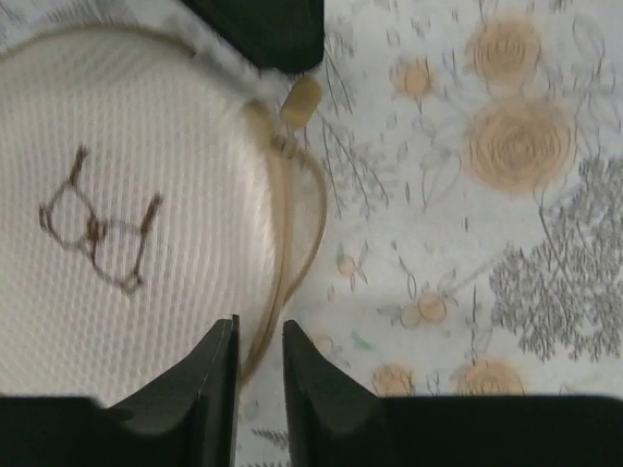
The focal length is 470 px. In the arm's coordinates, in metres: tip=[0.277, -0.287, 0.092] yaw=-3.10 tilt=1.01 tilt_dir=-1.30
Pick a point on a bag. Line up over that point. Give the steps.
Bag: at (74, 218)
Spot straight below the gripper: (267, 324)
Gap right in the picture ≈ -0.073 m
Gap up in the picture ≈ 0.039 m
Picture right, in the arm's axes = (cos(yaw), sin(yaw)) = (cos(-3.10), sin(-3.10)) = (-0.999, -0.042)
Picture up, in the arm's axes = (-sin(yaw), cos(yaw)) = (0.042, -0.999)
Move = gap right * picture right + gap up * picture up = -0.073 * (-0.999, -0.042) + 0.039 * (0.042, -0.999) = (0.075, -0.036) m
Goal = tip + move = (0.277, -0.287) + (0.075, -0.036) = (0.352, -0.323) m
Length of the move = sqrt(0.075^2 + (-0.036)^2) = 0.083 m
Already lined up (within 0.02 m)? 0.083 >= 0.02, so no
